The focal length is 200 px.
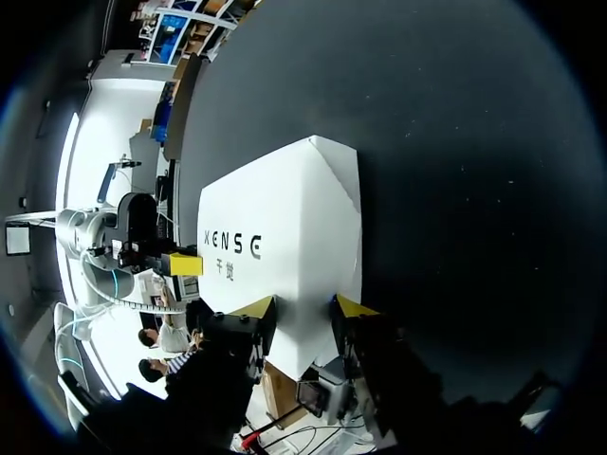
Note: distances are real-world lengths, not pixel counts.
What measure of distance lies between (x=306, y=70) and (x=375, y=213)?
0.16 metres

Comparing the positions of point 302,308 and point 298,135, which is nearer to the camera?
point 302,308

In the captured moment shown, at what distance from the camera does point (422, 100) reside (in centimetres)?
8.8

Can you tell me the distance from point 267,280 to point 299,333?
36 millimetres

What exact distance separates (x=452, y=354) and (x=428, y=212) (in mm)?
89

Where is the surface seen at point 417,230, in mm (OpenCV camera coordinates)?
(62, 1, 99)

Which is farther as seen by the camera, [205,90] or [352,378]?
[205,90]

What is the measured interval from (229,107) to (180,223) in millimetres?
439

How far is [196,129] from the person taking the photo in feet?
1.47

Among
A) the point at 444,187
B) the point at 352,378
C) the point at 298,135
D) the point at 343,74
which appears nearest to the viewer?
the point at 352,378

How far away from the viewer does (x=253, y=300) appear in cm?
12.7

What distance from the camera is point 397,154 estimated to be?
0.345 ft

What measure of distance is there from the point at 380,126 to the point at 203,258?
0.722 feet

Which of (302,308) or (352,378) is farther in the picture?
(302,308)

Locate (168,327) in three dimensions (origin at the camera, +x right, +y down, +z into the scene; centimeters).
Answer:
(-159.0, 114.7, 169.4)

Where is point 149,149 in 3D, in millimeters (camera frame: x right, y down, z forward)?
(-2276, -1149, 2072)

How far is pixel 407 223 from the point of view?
10.4 centimetres

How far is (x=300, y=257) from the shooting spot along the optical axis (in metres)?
0.10

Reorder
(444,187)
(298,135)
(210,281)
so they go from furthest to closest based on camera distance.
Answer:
(210,281) > (298,135) > (444,187)

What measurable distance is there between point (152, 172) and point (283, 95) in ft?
9.79

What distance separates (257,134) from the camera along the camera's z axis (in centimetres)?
21.4

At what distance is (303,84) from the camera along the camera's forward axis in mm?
158

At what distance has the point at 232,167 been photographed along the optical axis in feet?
0.85
